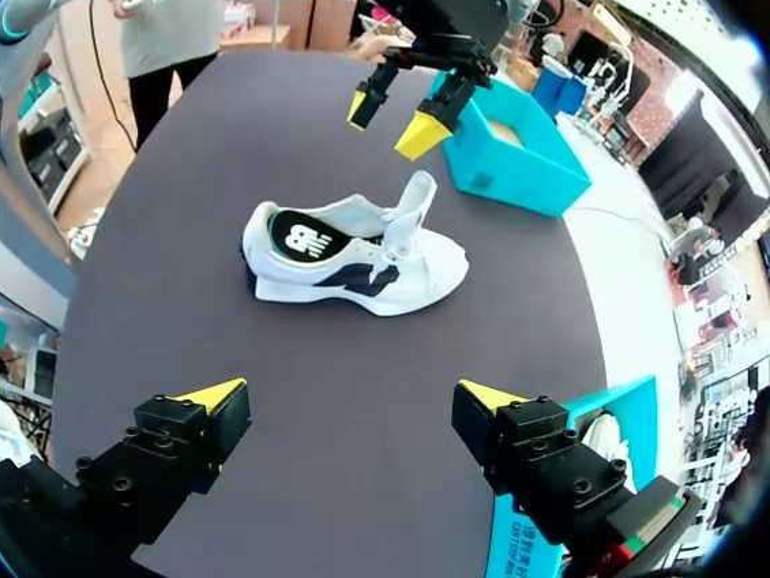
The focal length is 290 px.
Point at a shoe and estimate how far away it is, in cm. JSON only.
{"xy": [348, 256], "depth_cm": 28.4}
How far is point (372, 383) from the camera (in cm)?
33.0
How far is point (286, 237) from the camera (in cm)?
29.1
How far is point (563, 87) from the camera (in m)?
2.113
